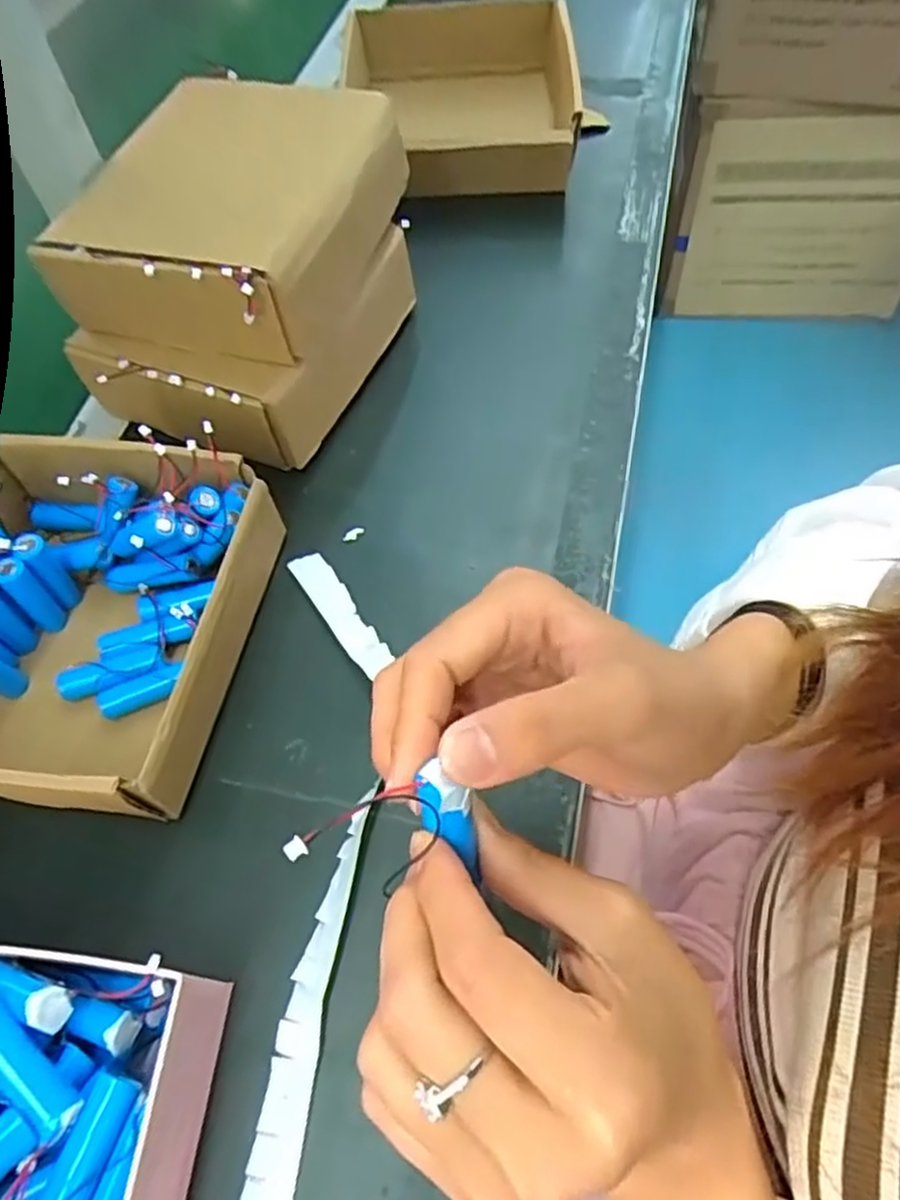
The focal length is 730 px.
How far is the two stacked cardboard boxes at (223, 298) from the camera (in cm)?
43.1
